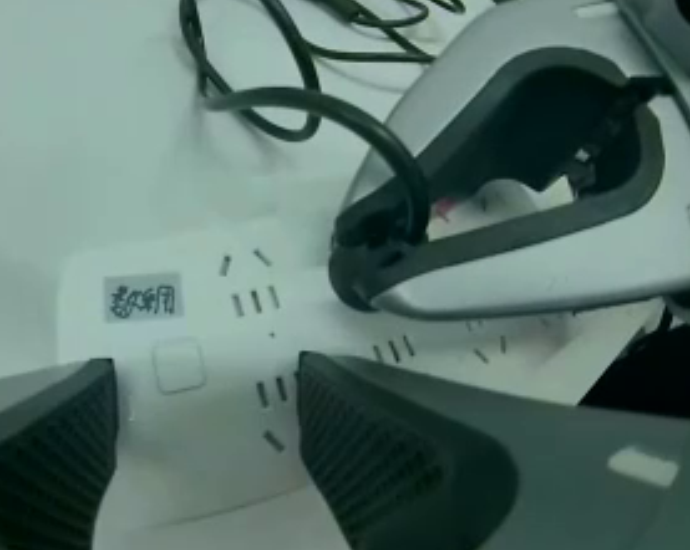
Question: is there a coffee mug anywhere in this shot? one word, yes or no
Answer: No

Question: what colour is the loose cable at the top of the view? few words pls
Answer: Black or very dark

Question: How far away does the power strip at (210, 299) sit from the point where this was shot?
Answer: Approx. 4.4 inches.

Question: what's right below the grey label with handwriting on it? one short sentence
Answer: A square white button is just below the label.

